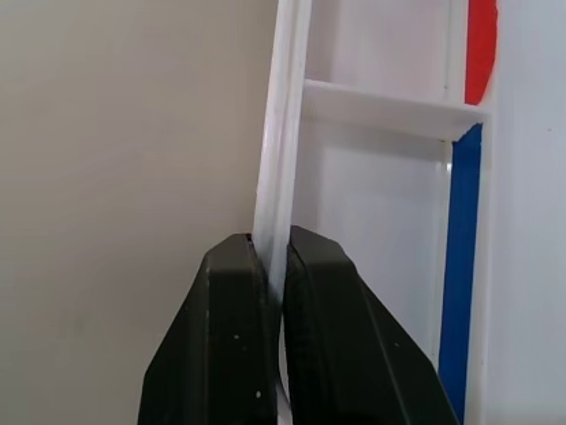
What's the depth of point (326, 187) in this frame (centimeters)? 11.3 cm
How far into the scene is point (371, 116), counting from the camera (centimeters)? 11.5 cm
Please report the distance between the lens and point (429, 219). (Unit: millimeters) 116 mm
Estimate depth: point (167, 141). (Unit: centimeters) 10.7 cm
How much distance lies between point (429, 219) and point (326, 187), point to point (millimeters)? 23 mm
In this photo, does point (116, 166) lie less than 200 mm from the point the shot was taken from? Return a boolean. true
